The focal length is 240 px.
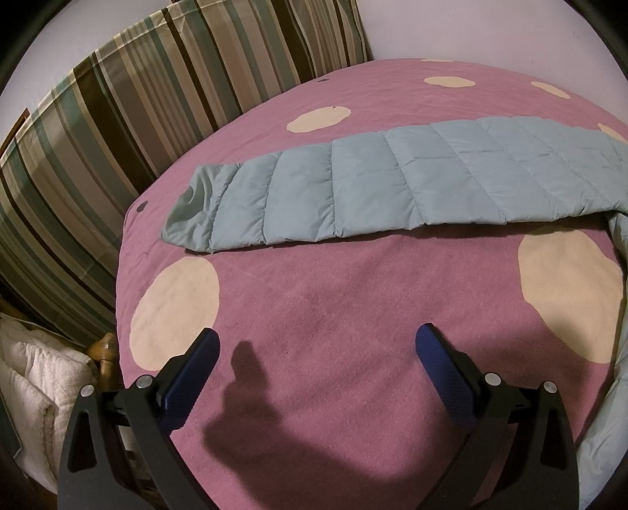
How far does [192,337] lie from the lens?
131 mm

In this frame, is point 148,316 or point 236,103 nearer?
point 148,316

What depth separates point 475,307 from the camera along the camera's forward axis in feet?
0.31

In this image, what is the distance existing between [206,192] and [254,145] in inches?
6.02

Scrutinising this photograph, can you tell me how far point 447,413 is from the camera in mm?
72

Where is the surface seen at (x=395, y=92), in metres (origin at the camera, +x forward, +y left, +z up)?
(0.316, -0.133, 0.288)

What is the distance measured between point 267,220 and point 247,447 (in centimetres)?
14.0

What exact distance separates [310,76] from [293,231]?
0.73 m

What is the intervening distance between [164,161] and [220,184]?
43.1cm

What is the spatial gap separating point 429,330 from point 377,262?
0.160 feet

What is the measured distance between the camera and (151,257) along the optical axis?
8.24 inches

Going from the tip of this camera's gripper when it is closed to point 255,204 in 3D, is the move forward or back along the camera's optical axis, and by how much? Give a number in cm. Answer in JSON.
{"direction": "forward", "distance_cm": 4.9}

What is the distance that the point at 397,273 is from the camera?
0.12 metres

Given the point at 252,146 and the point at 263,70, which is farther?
the point at 263,70

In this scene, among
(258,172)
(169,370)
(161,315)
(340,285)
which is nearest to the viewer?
(169,370)

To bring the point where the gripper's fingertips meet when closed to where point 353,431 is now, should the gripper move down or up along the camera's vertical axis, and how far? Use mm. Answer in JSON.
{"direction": "down", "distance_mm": 33}

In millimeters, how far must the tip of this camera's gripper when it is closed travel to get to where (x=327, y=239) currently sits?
52

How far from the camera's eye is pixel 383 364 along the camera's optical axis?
3.70 inches

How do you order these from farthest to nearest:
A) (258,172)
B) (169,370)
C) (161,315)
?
(258,172), (161,315), (169,370)

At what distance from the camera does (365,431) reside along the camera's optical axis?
0.256ft

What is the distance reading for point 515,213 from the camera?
103mm

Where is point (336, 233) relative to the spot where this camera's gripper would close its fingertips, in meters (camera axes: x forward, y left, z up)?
(0.011, -0.012, 0.052)

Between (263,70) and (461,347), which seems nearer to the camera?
(461,347)

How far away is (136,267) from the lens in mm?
213

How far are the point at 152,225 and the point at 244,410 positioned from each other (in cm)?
28.5

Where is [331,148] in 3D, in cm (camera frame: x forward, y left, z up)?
(20.6, -1.4, 10.7)

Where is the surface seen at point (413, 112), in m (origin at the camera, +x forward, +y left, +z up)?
(0.247, -0.124, 0.194)
